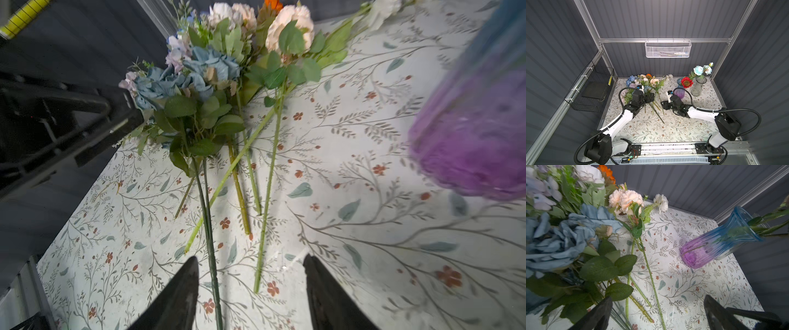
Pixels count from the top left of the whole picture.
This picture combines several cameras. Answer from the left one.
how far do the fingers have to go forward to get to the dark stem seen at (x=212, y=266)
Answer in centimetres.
9.0 centimetres.
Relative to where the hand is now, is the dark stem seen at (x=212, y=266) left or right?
Left.
